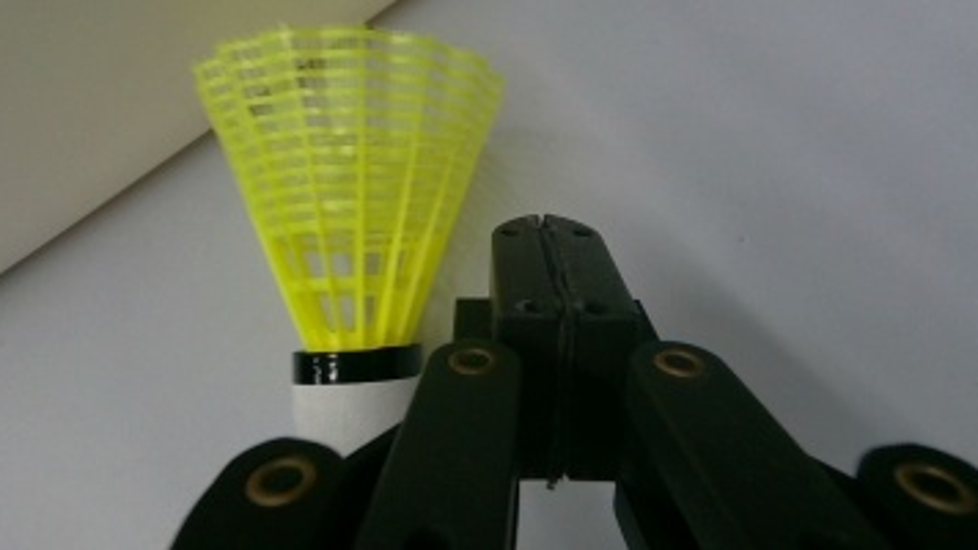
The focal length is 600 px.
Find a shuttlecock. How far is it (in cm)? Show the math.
Position in the image: (344, 204)
Edge pixels: (348, 28), (348, 380)
Size in pixels = 380 - 28 = 352 px
True size ≈ 6.6 cm
Distance = focal length · true size / size in pixels = 600 · 6.6 / 352 = 11.2 cm
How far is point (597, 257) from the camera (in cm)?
9.2
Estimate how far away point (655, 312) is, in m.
0.131
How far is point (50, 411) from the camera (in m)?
0.157
